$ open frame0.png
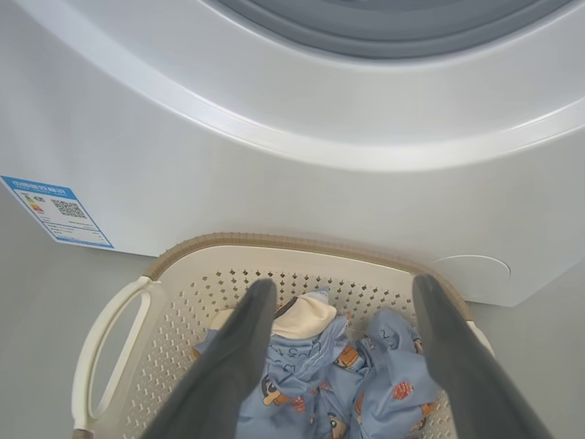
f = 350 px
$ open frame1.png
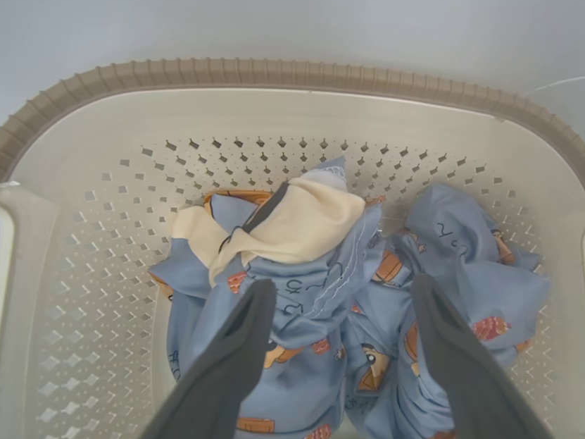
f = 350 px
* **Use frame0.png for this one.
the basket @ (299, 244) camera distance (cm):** 32.3
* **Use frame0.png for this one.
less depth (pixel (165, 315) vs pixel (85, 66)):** pixel (85, 66)
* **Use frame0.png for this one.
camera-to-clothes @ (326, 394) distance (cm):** 32.5
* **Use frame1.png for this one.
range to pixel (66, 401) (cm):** 17.9
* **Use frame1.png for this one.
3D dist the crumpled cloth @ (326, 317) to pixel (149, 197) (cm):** 12.9
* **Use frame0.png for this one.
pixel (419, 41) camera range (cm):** 18.8
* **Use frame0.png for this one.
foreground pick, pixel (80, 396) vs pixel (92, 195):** pixel (80, 396)
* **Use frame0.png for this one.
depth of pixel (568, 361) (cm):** 38.3
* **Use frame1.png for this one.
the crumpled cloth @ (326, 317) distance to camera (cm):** 17.7
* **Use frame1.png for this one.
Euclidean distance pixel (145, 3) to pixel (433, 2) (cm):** 11.5
